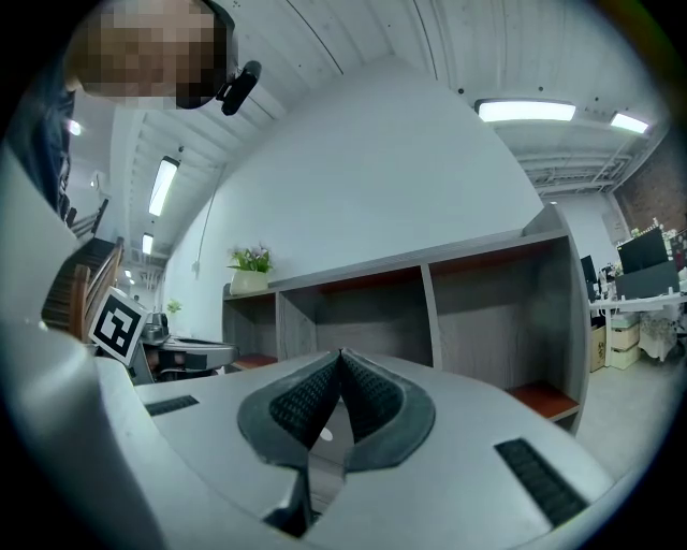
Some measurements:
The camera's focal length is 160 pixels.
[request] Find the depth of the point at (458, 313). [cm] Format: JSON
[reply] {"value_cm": 28.7}
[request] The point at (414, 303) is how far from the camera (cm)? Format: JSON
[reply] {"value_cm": 33.5}
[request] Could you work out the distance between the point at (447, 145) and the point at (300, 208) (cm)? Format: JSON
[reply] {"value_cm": 53.6}
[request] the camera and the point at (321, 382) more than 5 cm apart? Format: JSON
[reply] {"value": true}
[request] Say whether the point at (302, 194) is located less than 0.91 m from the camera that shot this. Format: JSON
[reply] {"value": true}
